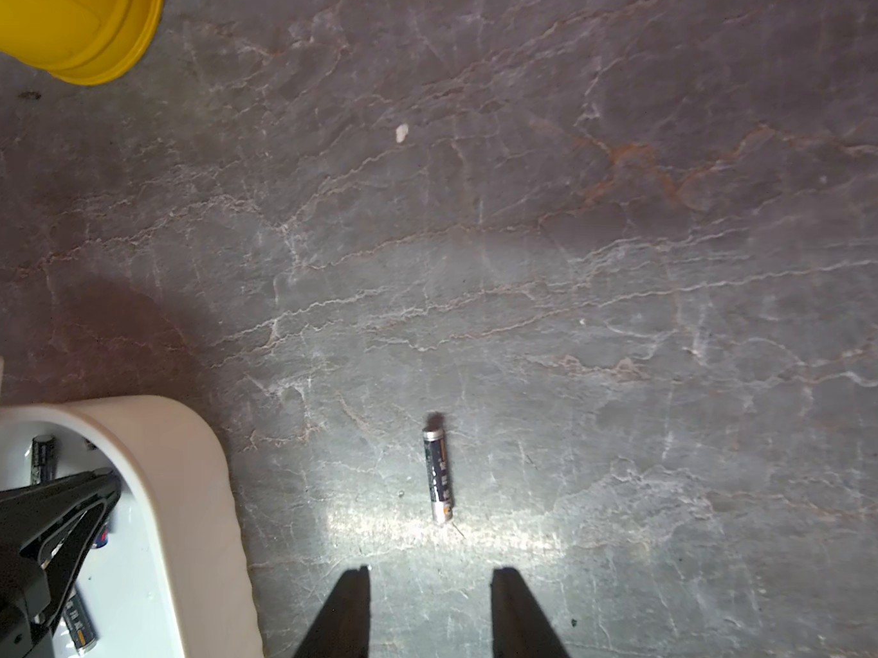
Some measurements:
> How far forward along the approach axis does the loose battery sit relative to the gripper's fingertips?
9.5 cm.
